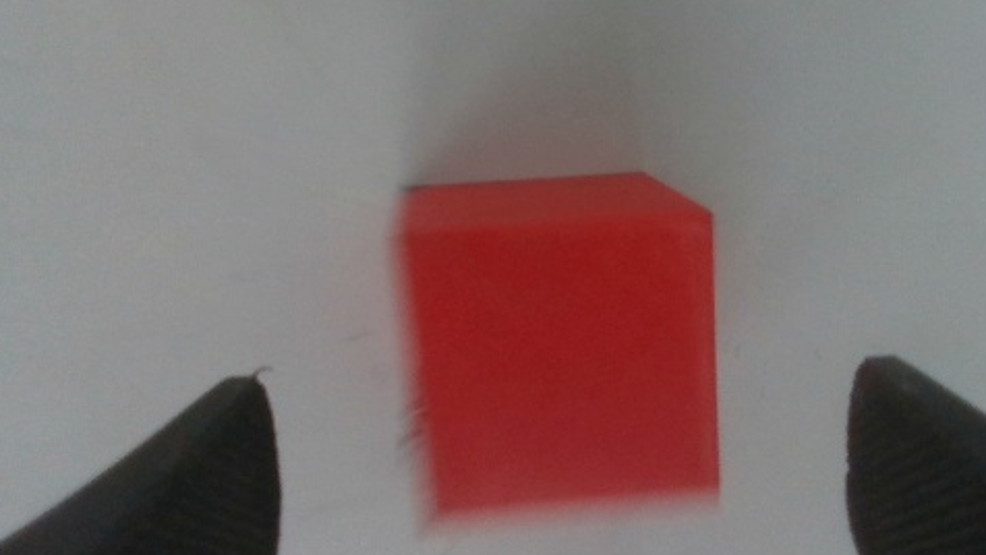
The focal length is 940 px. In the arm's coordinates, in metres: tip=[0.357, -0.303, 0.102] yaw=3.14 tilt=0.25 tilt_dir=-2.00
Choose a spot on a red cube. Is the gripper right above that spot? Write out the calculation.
Red cube: pixel (560, 266)
Going straight down, the gripper lands at: (542, 337)
Gap right in the picture: about 0.003 m
Gap up in the picture: about 0.012 m
Picture right, in the arm's axes = (cos(yaw), sin(yaw)) = (cos(3.14), sin(3.14)) = (-1.000, 0.002)
Picture up, in the arm's axes = (-sin(yaw), cos(yaw)) = (-0.002, -1.000)
Move = gap right * picture right + gap up * picture up = 0.003 * (-1.000, 0.002) + 0.012 * (-0.002, -1.000) = (-0.003, -0.012) m
Goal = tip + move = (0.357, -0.303) + (-0.003, -0.012) = (0.354, -0.315) m
Length of the move = sqrt((-0.003)^2 + (-0.012)^2) = 0.012 m
Lined up (within 0.02 m)? 0.012 < 0.02, so yes
